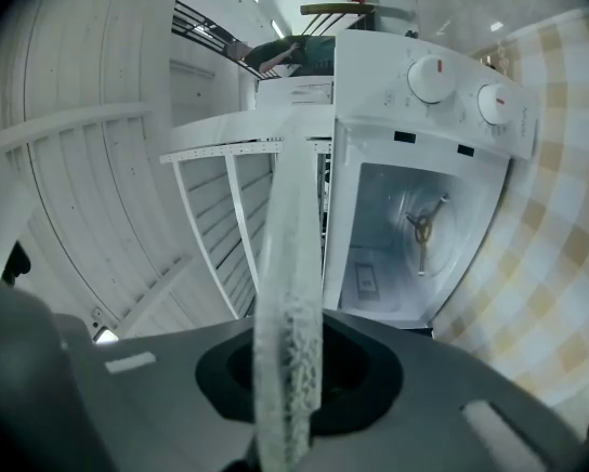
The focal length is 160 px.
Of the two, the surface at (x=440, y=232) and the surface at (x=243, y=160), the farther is the surface at (x=243, y=160).
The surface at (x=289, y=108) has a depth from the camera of 0.91 m.
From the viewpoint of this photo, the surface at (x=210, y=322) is 2.73 m away.
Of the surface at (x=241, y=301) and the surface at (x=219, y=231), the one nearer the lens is the surface at (x=219, y=231).
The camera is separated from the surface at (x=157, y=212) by 1.66 m.
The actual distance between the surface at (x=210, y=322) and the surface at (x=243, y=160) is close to 3.03 m.
